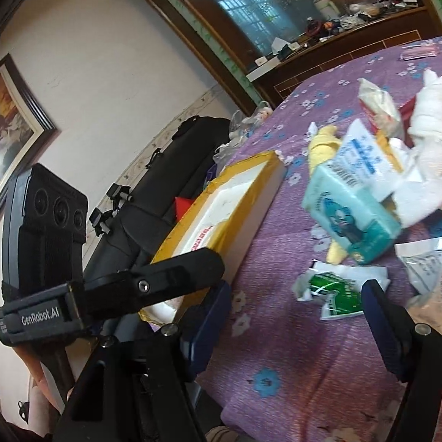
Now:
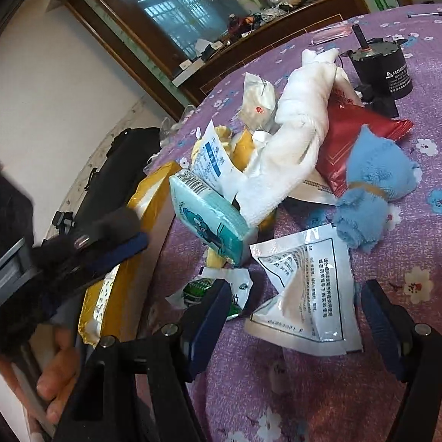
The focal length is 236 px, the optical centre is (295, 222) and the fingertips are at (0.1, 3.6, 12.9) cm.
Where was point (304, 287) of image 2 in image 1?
[438, 288]
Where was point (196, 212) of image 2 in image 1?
[345, 204]
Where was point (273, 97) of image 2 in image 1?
[395, 108]
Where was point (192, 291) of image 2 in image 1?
[320, 283]
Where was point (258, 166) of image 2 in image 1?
[414, 171]
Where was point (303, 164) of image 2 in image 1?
out of view
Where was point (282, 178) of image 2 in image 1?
out of view
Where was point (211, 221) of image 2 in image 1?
[361, 216]
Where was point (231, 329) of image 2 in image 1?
[349, 325]
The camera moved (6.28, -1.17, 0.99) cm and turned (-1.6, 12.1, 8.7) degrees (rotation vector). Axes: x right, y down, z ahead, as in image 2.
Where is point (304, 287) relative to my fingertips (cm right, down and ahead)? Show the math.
Match in image 1: (438, 288)
Lens distortion: too large to triangulate
Estimated depth ≈ 13.4 cm
Right of the camera = (x − centre x) × depth / focal length = (304 − 295) × 13.4 / 236 = 0.5 cm
Down from the camera = (y − centre y) × depth / focal length = (287 − 222) × 13.4 / 236 = 3.7 cm
Offset = (right, down, depth) − fingertips = (0.5, 3.7, 13.4) − (0.1, 3.6, 12.9) = (0.4, 0.1, 0.5) cm
Is that point where the fingertips would close? yes
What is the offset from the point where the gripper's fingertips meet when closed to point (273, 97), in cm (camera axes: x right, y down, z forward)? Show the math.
Match in image 1: (395, 108)
Lens distortion: too large to triangulate
Estimated depth ≈ 22.0 cm
Right of the camera ≈ -2.3 cm
Down from the camera ≈ -12.9 cm
Offset = (right, down, depth) − fingertips = (-2.3, -12.9, 22.0) − (0.1, 3.6, 12.9) = (-2.4, -16.5, 9.1) cm
Is that point where the fingertips would close? no
